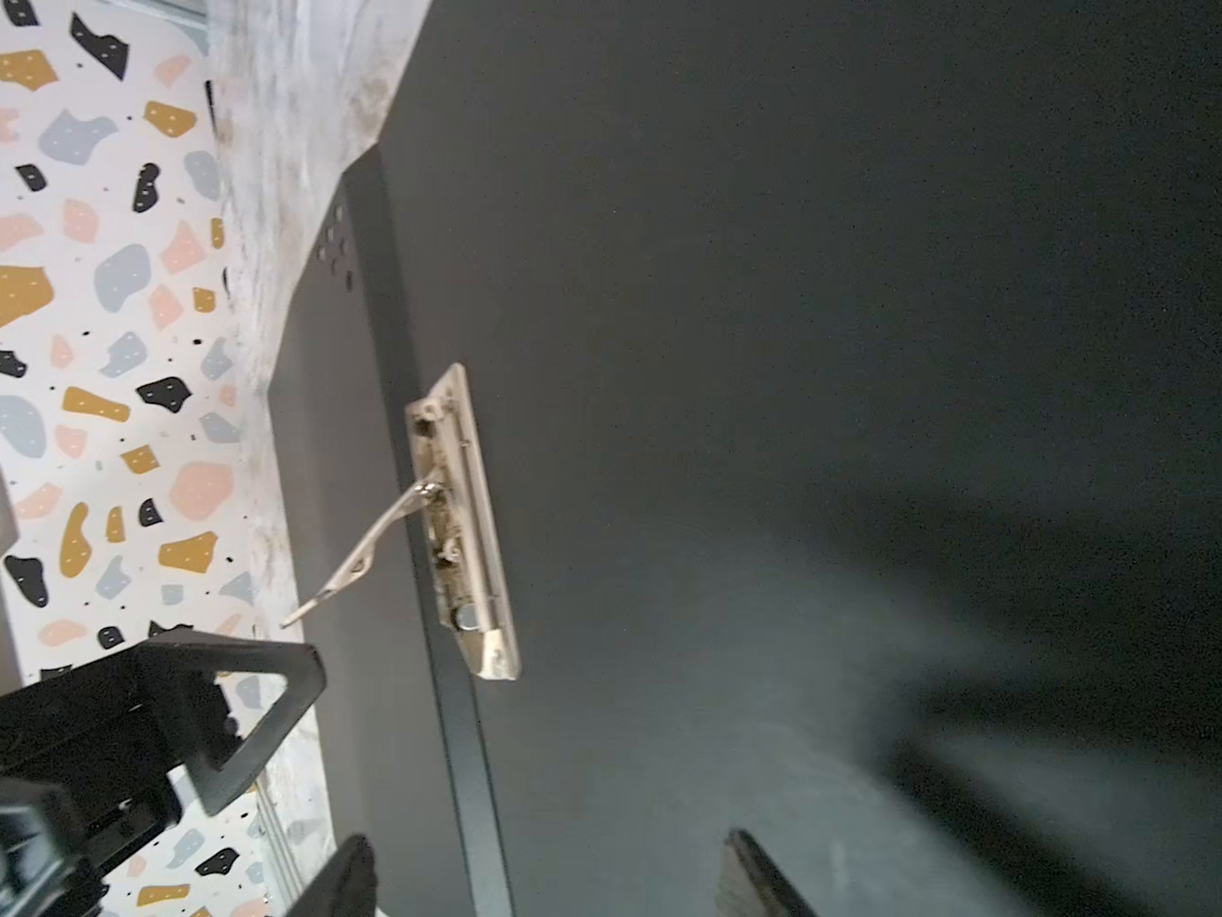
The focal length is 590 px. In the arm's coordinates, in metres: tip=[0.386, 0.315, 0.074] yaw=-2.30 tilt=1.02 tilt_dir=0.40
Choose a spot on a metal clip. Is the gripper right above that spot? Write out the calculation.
Metal clip: at (449, 483)
Where the gripper would land: (736, 773)
Error right in the image ~ -0.112 m
Error up in the image ~ 0.054 m
Image right, in the arm's axes = (cos(yaw), sin(yaw)) = (cos(-2.30), sin(-2.30)) = (-0.666, -0.746)
Image up, in the arm's axes = (-sin(yaw), cos(yaw)) = (0.746, -0.666)
Move = error right * image right + error up * image up = -0.112 * (-0.666, -0.746) + 0.054 * (0.746, -0.666) = (0.115, 0.048) m
Target = tip + move = (0.386, 0.315) + (0.115, 0.048) = (0.501, 0.363) m
Length of the move = sqrt(0.115**2 + 0.048**2) = 0.125 m
Lined up (within 0.02 m)? 0.125 >= 0.02, so no
